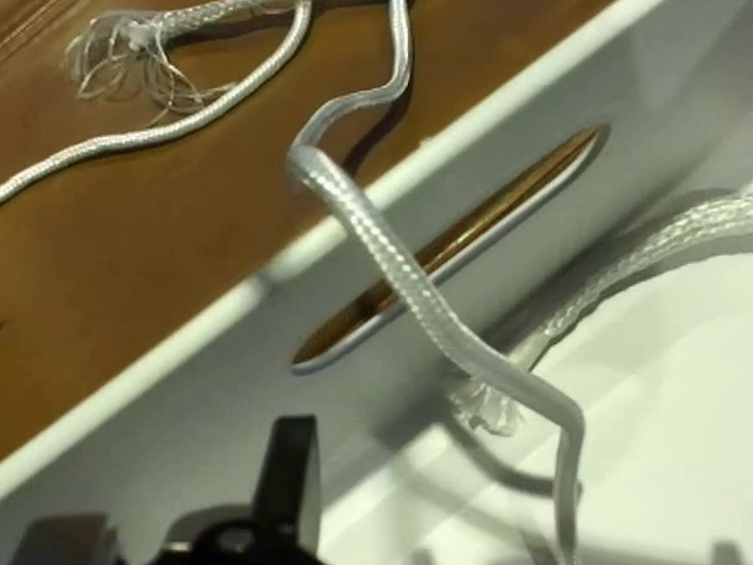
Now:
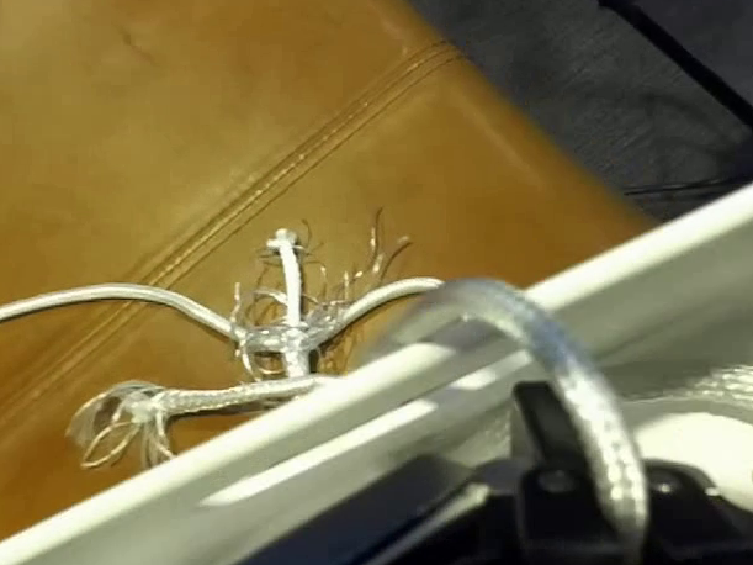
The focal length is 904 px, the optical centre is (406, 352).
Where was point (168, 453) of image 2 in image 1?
[174, 71]
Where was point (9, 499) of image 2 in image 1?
[2, 135]
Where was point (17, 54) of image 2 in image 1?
out of view
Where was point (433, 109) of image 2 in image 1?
out of view
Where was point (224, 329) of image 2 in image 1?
out of view
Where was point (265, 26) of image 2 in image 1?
out of view
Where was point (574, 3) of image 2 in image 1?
out of view
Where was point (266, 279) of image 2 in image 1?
out of view
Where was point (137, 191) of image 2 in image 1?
out of view
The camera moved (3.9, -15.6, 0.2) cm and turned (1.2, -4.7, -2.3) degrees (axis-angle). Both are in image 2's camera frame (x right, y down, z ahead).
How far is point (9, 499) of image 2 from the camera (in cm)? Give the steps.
Match in image 1: (2, 135)
Lens distortion: small
Without the rotation = (2, 135) rotated by (-1.2, 4.7, 2.3) degrees = (98, 148)
Parallax in y = 148 - 499 = -351 px
Pixels from centre = 148 - 352 = -204 px
Depth = (focal length * move down - pixels from centre * move ahead) / parallax = (904 * (-15.6) - (-204) * 0.2) / (-351) = (-14102.4 - (-40.8)) / (-351) = -14061.6 / (-351) = 40.1 cm
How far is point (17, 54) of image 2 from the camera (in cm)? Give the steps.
Match in image 1: out of view, so can't triangulate
Depth: about 46.3 cm
